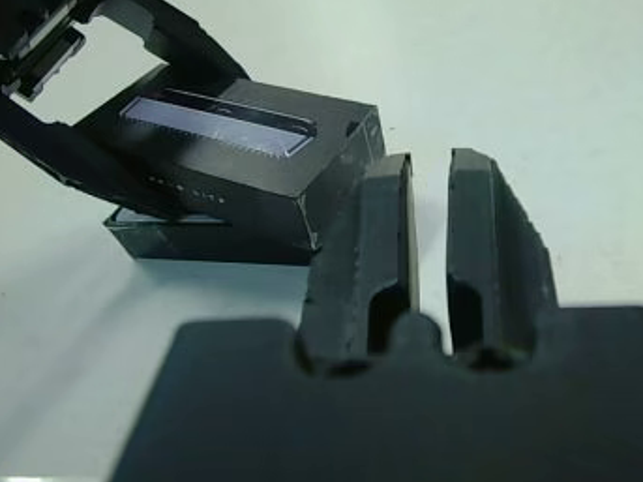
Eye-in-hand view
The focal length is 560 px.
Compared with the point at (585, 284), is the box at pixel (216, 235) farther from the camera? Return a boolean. true
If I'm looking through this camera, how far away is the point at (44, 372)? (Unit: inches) Its depth is about 9.0 in.
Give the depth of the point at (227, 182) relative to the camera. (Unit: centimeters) 20.2 cm, roughly.
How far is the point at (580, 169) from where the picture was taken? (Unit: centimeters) Close to 19.1 cm.
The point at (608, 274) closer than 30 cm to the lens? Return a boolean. true
